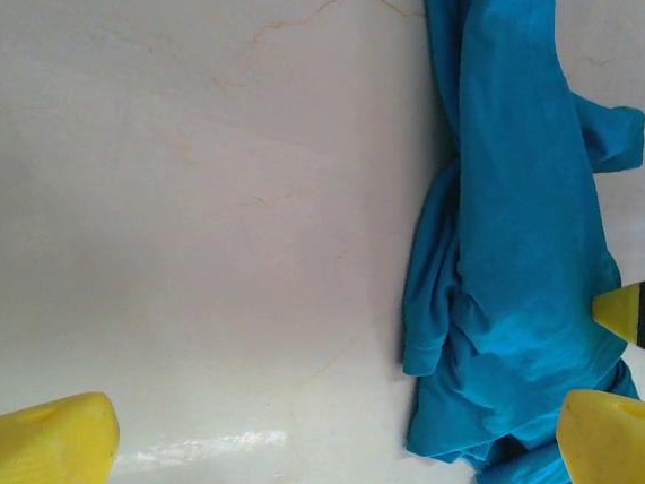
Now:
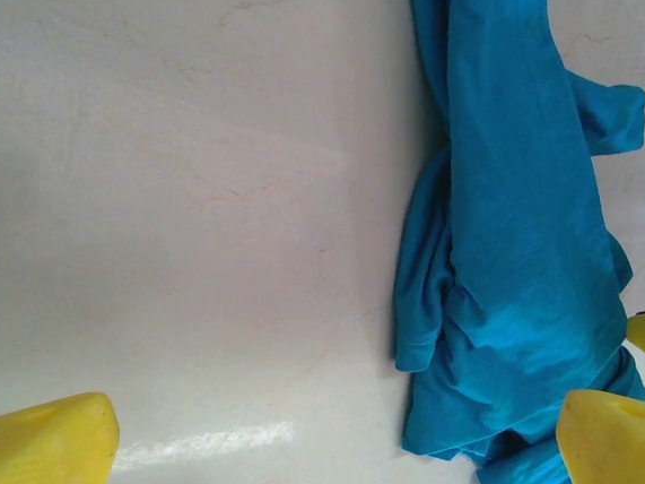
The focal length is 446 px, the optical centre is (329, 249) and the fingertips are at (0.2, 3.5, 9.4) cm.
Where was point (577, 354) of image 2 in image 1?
[577, 363]
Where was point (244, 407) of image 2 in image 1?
[257, 406]
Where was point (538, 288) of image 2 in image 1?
[541, 298]
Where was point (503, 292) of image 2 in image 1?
[507, 300]
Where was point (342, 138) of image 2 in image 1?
[360, 150]
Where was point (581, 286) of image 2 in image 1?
[581, 298]
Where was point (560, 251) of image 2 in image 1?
[563, 264]
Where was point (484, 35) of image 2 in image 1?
[494, 58]
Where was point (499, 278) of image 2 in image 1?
[504, 287]
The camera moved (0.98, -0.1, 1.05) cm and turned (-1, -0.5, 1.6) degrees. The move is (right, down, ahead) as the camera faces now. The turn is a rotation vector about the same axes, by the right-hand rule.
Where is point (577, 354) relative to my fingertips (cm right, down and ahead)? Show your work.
Same point in image 1: (577, 363)
Lens distortion: small
With the camera's turn undone = (577, 363) rotated by (1, 0.5, -1.6) degrees = (584, 348)
Disparity in x = 584 - 577 = 7 px, too small to triangulate
Estimated depth: about 25.9 cm
Right of the camera: about 14.6 cm
Down from the camera: about 6.2 cm
Offset = (right, down, depth) - fingertips = (14.6, 6.2, 25.9) - (0.2, 3.5, 9.4) = (14.4, 2.7, 16.5) cm
Between the fingers? no
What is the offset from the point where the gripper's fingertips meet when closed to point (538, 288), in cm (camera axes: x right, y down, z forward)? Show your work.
Same point in image 1: (541, 298)
Lens distortion: small
With the camera's turn undone = (541, 298) rotated by (1, 0.5, -1.6) degrees = (547, 284)
Disparity in x = 547 - 538 = 9 px, too small to triangulate
Estimated depth: about 23.1 cm
Right of the camera = (x - centre x) * depth / focal length = (538 - 329) * 23.1 / 446 = 10.8 cm
Down from the camera = (y - centre y) * depth / focal length = (288 - 249) * 23.1 / 446 = 2.0 cm
Offset = (right, down, depth) - fingertips = (10.8, 2.0, 23.1) - (0.2, 3.5, 9.4) = (10.6, -1.5, 13.7) cm
Between the fingers? no
